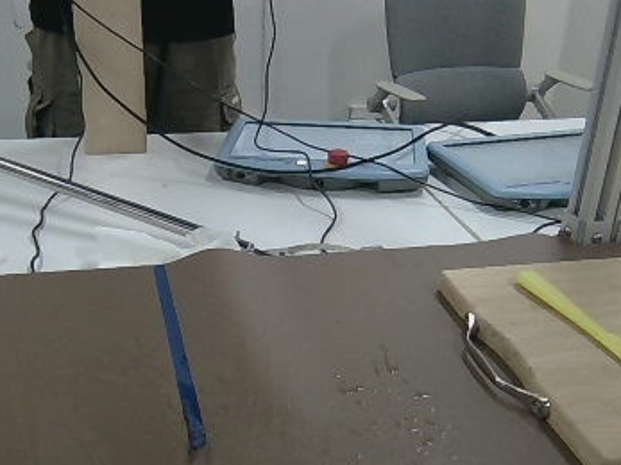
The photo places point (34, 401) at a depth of 501 millimetres.
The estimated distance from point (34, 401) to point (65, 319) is 100 millimetres.
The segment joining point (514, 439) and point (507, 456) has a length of 19 millimetres.
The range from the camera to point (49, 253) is 920 millimetres.
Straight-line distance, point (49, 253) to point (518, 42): 1851 millimetres.
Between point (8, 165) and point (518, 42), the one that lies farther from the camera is point (518, 42).
